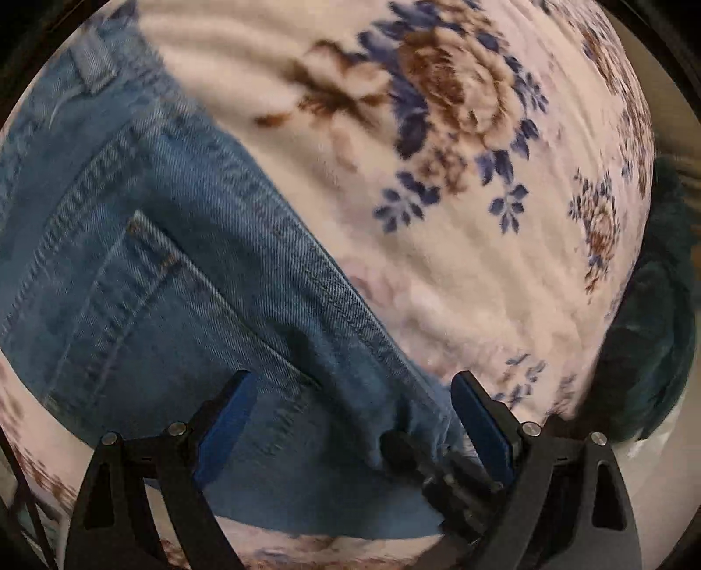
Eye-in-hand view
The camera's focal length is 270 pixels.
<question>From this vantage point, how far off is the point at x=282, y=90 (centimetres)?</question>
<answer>Its depth is about 9.8 cm.</answer>
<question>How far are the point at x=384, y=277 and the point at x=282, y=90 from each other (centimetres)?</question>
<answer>They're about 11.6 cm apart.</answer>
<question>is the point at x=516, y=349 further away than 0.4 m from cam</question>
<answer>no</answer>
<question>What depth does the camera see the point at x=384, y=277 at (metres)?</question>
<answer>Roughly 0.153 m.</answer>
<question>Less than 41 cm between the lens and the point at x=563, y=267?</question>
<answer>yes</answer>
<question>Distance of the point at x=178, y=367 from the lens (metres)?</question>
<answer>Close to 0.111 m.</answer>
